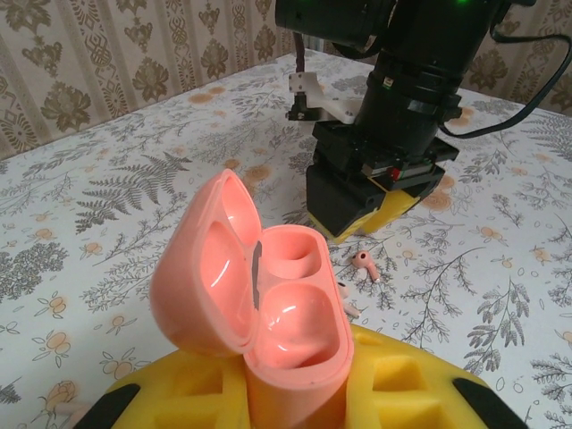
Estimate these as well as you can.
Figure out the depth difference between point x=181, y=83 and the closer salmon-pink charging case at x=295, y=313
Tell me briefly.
Point x=181, y=83 is 55.4 cm farther back.
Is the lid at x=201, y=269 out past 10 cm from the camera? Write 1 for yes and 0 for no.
0
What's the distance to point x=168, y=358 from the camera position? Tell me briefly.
Estimated at 7.3 cm.
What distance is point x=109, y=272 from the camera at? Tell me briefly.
Roughly 30.5 cm.
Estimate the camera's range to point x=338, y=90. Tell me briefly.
That's 61.4 cm.
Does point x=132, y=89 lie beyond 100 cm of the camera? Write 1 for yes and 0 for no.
0
